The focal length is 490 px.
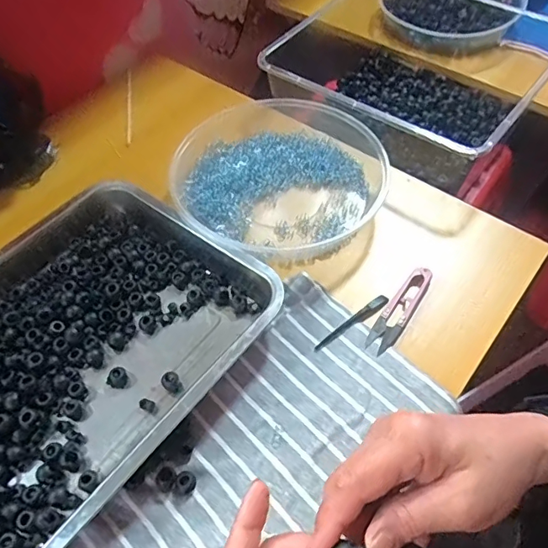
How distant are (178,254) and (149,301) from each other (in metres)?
0.058

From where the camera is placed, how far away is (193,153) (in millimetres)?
556

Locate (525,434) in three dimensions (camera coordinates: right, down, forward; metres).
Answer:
(0.140, 0.089, 0.274)

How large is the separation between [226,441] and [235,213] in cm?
23.9

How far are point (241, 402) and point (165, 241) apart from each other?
0.185 metres

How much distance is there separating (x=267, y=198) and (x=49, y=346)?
0.865 feet

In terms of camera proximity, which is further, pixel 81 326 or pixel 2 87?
pixel 2 87

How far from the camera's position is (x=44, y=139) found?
58.1 centimetres

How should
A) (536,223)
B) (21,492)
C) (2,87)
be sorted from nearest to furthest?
(21,492) → (2,87) → (536,223)

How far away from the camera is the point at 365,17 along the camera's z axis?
0.806m

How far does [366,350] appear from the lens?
436 millimetres

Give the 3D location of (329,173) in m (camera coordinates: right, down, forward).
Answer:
(0.063, -0.113, 0.551)

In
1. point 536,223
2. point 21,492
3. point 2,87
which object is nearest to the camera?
point 21,492

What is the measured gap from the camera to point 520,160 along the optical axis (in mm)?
822

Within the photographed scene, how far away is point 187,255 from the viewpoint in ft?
1.597

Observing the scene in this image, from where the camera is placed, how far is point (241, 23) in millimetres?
840

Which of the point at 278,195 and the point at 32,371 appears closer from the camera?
the point at 32,371

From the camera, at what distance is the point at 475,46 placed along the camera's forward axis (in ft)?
2.464

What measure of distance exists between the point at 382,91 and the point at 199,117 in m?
0.277

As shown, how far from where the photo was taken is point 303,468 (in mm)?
381

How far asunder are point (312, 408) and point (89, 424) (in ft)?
0.601

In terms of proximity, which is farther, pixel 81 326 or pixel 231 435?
pixel 81 326

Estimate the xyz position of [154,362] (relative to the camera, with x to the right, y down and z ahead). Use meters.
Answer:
(-0.106, 0.079, 0.434)
